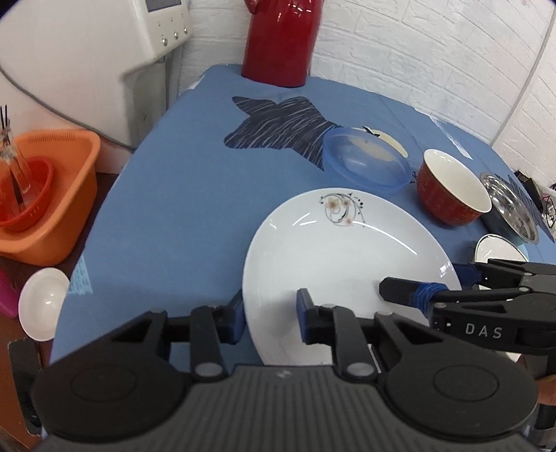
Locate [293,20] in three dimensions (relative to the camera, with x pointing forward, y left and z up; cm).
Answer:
(35.5, -1.2, 38.3)

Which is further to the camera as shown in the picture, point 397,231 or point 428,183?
point 428,183

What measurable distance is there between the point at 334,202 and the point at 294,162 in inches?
4.01

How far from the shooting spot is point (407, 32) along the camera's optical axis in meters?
0.431

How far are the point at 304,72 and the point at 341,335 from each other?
514mm

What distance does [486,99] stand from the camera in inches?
20.90

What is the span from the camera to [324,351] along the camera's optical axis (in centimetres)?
14.6

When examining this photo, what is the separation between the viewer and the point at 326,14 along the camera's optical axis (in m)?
0.417

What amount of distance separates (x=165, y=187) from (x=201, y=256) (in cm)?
8.7

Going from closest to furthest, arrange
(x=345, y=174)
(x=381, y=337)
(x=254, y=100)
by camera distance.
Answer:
1. (x=381, y=337)
2. (x=345, y=174)
3. (x=254, y=100)

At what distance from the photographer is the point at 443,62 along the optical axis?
1.559 feet

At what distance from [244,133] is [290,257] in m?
0.200

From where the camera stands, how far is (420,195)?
0.913 ft

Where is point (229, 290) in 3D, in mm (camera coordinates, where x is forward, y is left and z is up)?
(179, 41, -42)

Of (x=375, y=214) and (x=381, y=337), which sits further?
(x=375, y=214)

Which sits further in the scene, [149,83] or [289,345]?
[149,83]

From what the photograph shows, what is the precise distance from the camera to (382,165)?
0.289m

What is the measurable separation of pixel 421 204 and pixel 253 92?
325mm

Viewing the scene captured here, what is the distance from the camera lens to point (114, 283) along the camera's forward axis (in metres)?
0.158

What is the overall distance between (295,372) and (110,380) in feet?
0.159

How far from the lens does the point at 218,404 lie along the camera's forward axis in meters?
0.046

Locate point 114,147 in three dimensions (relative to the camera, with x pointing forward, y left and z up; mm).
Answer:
(409, 339, 164)

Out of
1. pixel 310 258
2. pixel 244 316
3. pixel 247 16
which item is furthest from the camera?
pixel 247 16
